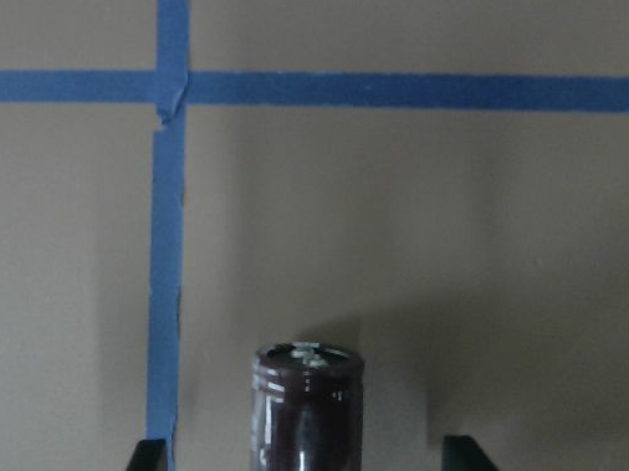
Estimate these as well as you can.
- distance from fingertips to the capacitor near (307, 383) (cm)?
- roughly 2.9 cm
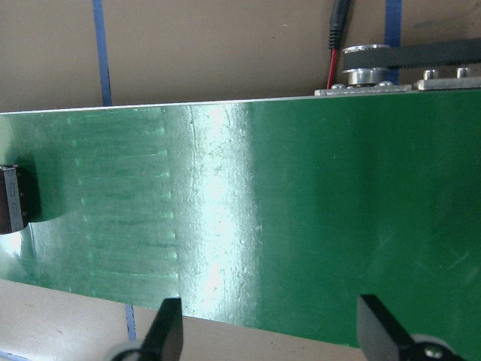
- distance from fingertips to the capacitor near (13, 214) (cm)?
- roughly 23.4 cm
